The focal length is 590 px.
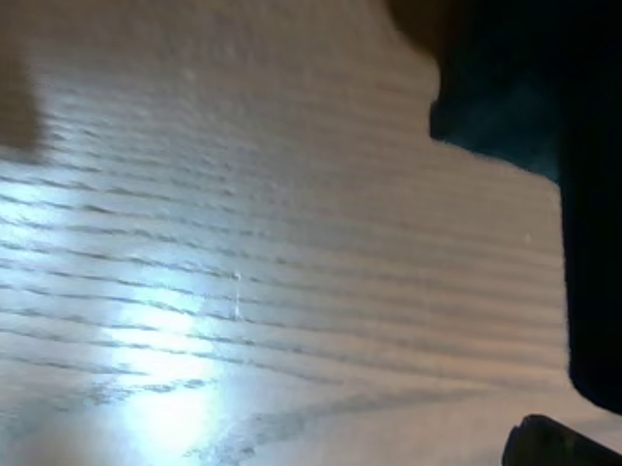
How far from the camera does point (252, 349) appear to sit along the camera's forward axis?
18.5 cm

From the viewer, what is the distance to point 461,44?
153mm

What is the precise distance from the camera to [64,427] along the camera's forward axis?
17.6 centimetres

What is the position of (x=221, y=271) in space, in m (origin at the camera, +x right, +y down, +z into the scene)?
(-0.026, 0.011, 0.169)

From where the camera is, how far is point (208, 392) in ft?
0.61

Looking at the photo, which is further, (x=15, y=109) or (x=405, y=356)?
(x=405, y=356)

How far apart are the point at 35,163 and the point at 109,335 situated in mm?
56

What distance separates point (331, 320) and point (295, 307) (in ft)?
0.04

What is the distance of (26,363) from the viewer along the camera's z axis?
162 millimetres

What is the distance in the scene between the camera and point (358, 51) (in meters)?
0.15

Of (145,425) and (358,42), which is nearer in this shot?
(358,42)

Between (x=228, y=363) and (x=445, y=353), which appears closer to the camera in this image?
(x=228, y=363)

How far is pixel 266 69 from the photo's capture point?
14.8cm

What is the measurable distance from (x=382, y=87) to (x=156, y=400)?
0.12 m

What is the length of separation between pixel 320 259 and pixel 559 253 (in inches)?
3.28

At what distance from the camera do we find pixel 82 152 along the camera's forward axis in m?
0.14

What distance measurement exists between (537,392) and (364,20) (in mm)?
159

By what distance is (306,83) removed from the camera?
15.2cm

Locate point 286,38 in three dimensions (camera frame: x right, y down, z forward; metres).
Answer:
(-0.006, -0.048, 0.146)

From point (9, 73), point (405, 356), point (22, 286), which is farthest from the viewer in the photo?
point (405, 356)

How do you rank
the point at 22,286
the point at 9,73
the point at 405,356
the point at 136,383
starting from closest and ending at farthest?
1. the point at 9,73
2. the point at 22,286
3. the point at 136,383
4. the point at 405,356

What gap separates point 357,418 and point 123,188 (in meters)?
0.12

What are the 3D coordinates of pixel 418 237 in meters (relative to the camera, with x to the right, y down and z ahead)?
(0.032, 0.001, 0.185)
